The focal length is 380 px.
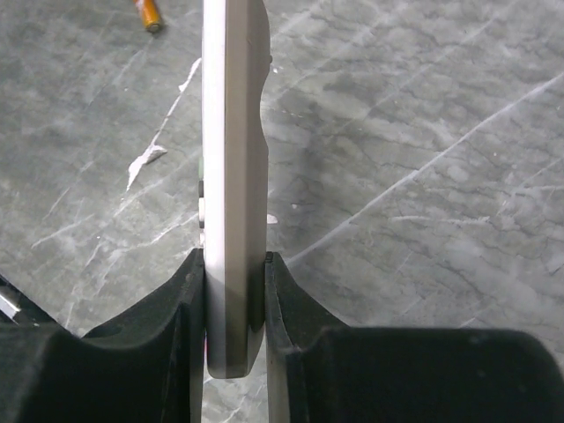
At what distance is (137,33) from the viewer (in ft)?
0.74

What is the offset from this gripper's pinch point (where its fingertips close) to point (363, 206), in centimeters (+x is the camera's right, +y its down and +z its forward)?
(6.0, -2.1, 5.7)

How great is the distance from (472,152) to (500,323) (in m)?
0.09

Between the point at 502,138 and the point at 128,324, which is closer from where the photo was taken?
the point at 128,324

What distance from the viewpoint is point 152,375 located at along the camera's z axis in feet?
0.20

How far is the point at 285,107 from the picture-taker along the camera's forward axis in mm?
211

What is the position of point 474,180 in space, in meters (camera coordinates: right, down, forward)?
(0.095, -0.016, 0.197)

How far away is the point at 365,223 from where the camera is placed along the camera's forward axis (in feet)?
0.67

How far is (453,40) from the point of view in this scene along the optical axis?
197 mm

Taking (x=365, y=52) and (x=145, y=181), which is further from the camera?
(x=145, y=181)

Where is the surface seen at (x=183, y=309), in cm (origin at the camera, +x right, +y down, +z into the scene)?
(-2.3, 2.3, 8.7)

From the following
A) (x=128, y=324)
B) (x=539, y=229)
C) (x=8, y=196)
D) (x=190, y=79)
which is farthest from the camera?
(x=8, y=196)

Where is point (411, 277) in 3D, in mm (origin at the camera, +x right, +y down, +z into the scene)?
(66, 34, 202)

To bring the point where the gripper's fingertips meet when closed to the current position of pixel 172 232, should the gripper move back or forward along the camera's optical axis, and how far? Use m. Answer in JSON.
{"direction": "forward", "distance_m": 0.074}

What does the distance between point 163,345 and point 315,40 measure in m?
0.19

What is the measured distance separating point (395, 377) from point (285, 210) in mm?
181

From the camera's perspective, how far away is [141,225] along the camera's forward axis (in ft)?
0.74

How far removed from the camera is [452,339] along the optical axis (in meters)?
0.03

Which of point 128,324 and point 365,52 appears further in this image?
point 365,52

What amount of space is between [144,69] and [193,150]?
5.9cm

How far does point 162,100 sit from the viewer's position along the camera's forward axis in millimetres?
222

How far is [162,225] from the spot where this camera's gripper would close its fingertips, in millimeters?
93

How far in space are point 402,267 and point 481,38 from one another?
0.12 metres

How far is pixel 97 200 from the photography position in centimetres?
23.1

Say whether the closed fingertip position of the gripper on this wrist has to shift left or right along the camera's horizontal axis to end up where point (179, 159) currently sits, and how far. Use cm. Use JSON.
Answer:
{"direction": "left", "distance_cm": 4.3}

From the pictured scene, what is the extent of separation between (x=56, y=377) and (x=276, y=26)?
0.21 meters

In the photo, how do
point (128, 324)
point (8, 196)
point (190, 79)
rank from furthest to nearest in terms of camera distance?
point (8, 196)
point (190, 79)
point (128, 324)
